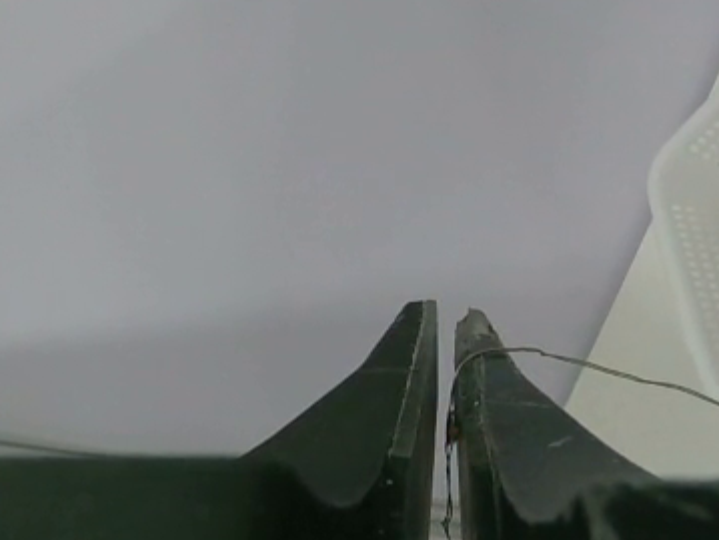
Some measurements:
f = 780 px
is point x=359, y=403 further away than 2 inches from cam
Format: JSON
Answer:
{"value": true}
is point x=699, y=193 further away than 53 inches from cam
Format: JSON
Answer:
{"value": false}
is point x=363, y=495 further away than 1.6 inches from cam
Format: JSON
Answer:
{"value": true}
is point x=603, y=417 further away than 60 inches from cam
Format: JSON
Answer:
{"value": false}
